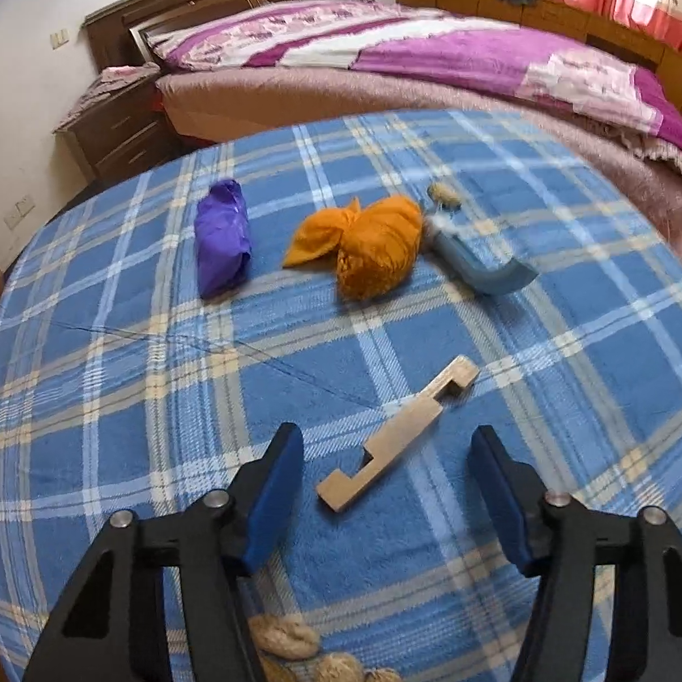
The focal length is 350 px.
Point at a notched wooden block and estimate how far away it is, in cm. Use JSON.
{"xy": [399, 437], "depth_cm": 11.8}
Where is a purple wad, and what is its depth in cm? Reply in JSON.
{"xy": [222, 237], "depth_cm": 15.7}
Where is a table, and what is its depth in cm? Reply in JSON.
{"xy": [110, 362], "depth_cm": 14.1}
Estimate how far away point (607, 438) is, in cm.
12.6
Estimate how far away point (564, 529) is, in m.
0.06
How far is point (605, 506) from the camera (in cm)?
11.0
